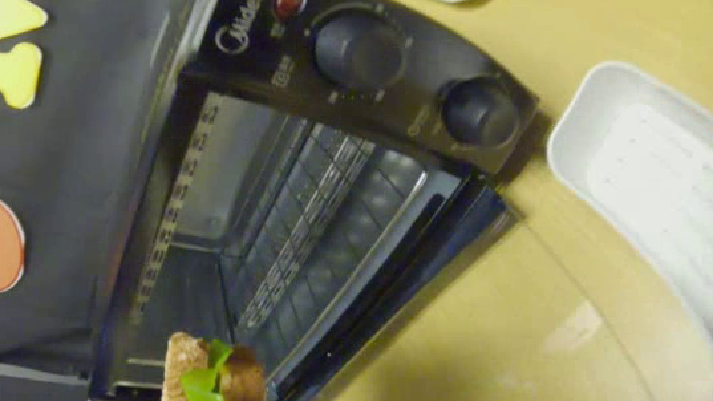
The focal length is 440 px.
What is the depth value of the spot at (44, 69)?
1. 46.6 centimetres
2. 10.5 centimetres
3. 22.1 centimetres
1. 46.6 centimetres

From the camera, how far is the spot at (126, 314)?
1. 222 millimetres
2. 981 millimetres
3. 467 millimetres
1. 222 millimetres

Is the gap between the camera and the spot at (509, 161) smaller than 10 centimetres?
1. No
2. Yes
1. No

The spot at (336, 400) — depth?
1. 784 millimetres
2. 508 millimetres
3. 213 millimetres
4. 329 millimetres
4. 329 millimetres

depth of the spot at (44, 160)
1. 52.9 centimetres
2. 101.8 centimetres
1. 52.9 centimetres

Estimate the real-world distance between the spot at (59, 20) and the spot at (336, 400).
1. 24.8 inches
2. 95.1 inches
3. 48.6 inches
1. 24.8 inches

